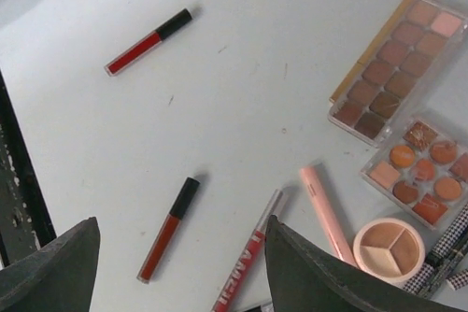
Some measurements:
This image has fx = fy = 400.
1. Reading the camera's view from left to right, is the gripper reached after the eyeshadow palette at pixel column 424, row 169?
No
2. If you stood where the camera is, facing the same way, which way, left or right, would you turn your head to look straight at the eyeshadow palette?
Right
